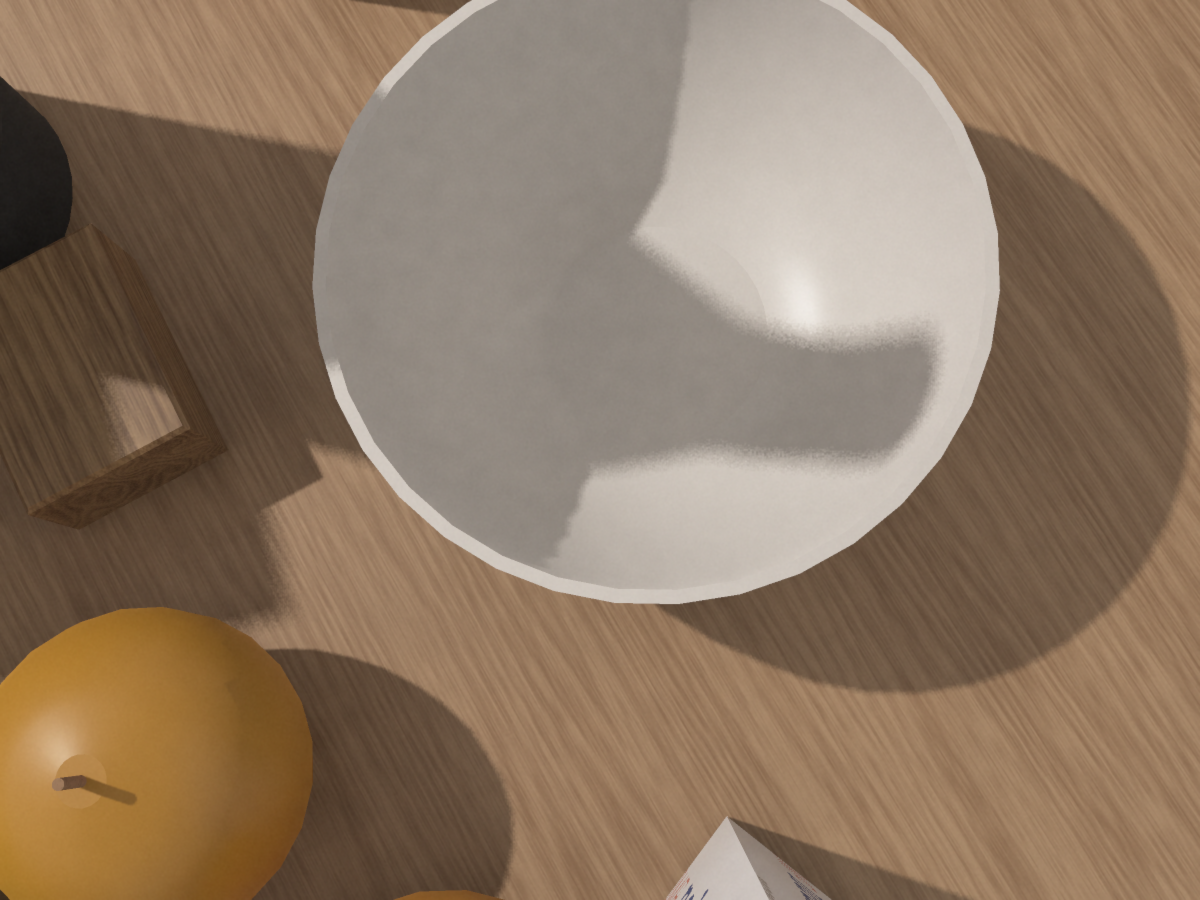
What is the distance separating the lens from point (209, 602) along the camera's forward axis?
0.346 meters

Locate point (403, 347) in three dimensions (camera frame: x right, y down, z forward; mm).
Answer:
(-49, -25, 325)

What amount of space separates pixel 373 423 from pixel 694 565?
0.265 feet

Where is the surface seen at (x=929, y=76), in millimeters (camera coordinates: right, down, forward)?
(74, -84, 295)

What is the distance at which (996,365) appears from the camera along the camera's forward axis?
34.7cm

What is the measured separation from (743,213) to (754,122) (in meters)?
0.025

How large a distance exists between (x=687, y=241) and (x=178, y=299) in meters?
0.141

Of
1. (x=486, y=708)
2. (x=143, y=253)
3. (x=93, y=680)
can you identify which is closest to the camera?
(x=93, y=680)

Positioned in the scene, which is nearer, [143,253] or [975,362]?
[975,362]

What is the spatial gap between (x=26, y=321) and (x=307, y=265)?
0.074 meters

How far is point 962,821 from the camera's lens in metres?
0.326

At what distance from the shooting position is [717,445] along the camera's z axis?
342 mm

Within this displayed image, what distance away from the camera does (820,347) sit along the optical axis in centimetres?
34.2

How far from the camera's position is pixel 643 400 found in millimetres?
346

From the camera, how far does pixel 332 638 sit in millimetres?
343

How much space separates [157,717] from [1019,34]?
28.5 centimetres

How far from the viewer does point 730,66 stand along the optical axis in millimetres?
331

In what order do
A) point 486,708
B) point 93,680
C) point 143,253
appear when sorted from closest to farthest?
1. point 93,680
2. point 486,708
3. point 143,253

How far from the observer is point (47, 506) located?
0.323 m

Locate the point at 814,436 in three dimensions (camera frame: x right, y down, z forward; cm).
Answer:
(5.4, -0.3, 33.2)

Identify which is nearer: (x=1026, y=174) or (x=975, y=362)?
(x=975, y=362)

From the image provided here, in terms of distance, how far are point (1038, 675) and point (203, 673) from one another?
203 mm

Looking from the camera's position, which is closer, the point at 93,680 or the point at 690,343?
the point at 93,680
